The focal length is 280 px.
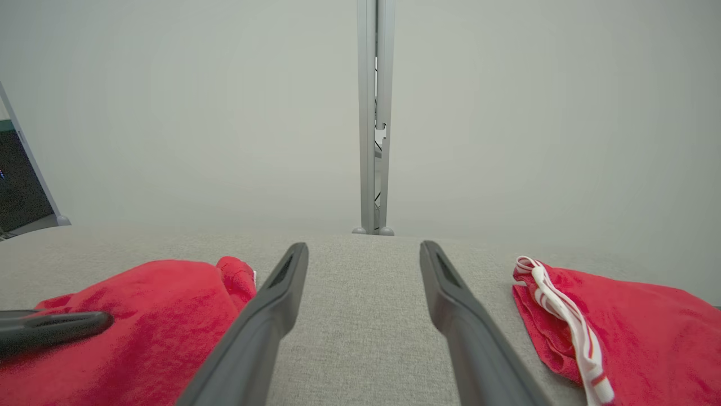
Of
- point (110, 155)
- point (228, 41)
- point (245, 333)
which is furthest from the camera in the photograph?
point (110, 155)

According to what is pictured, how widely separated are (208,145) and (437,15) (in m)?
0.618

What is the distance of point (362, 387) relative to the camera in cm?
20.1

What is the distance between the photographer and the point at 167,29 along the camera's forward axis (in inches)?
24.17

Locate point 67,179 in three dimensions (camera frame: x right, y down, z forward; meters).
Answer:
(-0.901, -0.138, 0.820)

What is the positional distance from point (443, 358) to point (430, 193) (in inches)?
20.78

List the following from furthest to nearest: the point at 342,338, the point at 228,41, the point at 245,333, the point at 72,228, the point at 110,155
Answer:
the point at 110,155 > the point at 228,41 > the point at 72,228 > the point at 342,338 > the point at 245,333

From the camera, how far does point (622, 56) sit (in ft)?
1.723

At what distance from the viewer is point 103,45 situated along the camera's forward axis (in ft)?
2.108

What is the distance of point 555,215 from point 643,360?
1.863 ft

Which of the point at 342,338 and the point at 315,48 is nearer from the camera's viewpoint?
the point at 342,338

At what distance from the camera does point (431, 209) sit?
0.721 metres

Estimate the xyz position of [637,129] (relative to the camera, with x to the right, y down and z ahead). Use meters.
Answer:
(0.599, -0.205, 0.571)

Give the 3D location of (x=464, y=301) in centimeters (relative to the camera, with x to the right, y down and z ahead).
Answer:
(2.9, 2.2, 7.8)

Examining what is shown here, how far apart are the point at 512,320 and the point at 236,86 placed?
28.35 inches

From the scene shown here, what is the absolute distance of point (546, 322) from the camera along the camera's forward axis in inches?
9.64

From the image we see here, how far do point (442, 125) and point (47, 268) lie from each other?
72.9 cm

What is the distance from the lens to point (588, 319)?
22.6 cm

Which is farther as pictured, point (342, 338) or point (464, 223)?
point (464, 223)

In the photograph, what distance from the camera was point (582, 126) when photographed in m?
0.587

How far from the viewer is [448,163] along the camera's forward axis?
666mm

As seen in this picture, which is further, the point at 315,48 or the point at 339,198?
the point at 339,198

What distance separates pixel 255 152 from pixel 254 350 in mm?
725
